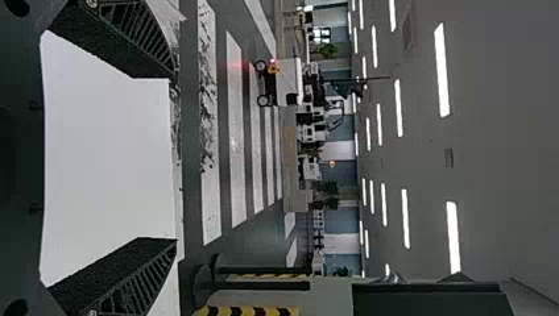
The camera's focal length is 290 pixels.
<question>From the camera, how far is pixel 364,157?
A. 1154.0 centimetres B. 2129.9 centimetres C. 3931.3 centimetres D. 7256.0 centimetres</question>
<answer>A. 1154.0 centimetres</answer>
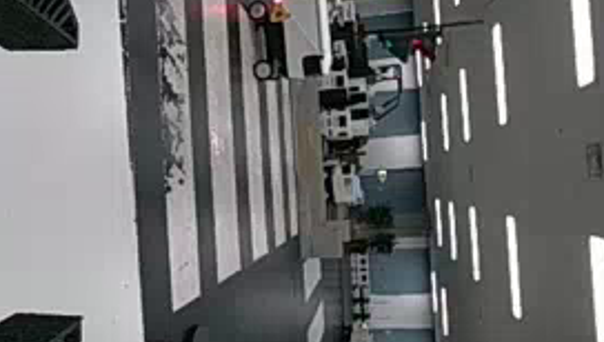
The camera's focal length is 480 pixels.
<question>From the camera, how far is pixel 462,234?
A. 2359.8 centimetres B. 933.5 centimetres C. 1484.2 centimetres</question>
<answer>B. 933.5 centimetres</answer>
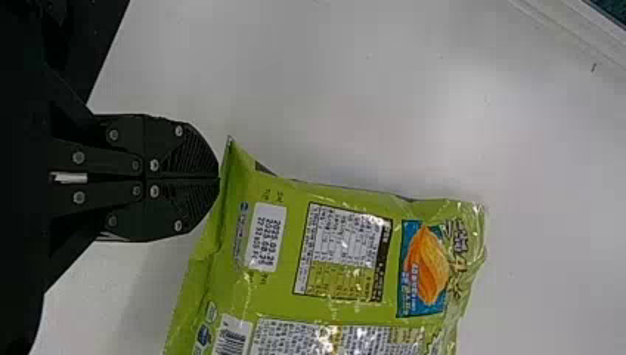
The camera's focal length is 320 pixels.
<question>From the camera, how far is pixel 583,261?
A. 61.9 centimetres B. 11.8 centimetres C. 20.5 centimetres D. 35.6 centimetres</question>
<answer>D. 35.6 centimetres</answer>
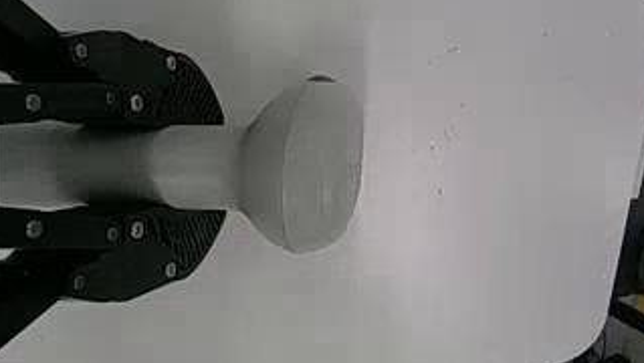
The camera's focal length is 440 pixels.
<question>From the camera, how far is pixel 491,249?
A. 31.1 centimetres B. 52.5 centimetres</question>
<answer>A. 31.1 centimetres</answer>
